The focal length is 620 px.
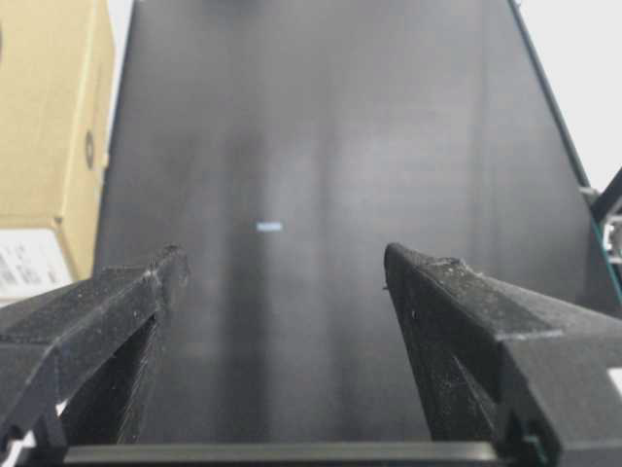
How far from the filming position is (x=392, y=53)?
661 mm

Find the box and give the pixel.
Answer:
[49,117]

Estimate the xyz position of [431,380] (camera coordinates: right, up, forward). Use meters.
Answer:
(0.029, -0.033, 0.136)

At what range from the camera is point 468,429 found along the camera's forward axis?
12.0cm

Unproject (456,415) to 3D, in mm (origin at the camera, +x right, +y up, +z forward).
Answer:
(32, -38, 125)

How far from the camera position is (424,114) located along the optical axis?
61.3 centimetres

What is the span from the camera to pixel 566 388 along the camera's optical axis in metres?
0.079

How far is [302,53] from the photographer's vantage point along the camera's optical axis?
646mm

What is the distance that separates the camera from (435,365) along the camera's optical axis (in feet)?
0.440

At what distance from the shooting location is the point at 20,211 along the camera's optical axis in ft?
1.044

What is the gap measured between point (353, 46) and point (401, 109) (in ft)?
0.316

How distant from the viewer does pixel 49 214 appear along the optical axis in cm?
32.2
